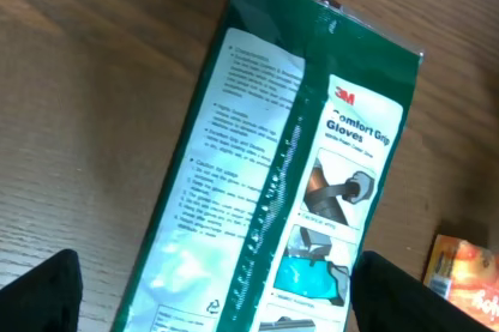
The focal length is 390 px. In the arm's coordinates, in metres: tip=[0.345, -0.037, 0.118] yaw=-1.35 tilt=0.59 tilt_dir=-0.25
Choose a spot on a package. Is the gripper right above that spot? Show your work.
Package: pixel (239, 285)
Going straight down, the gripper lands at: (144, 207)
Gap right in the image: about 0.053 m
Gap up in the image: about -0.044 m
Image right, in the arm's axes = (cos(yaw), sin(yaw)) = (cos(-1.35), sin(-1.35)) = (0.219, -0.976)
Image up, in the arm's axes = (-sin(yaw), cos(yaw)) = (0.976, 0.219)
Move = gap right * image right + gap up * image up = 0.053 * (0.219, -0.976) + (-0.044) * (0.976, 0.219) = (-0.031, -0.061) m
Target = tip + move = (0.345, -0.037) + (-0.031, -0.061) = (0.314, -0.098) m
Distance to move = sqrt((-0.031)^2 + (-0.061)^2) = 0.068 m
Lined up (within 0.02 m)? 0.068 >= 0.02, so no
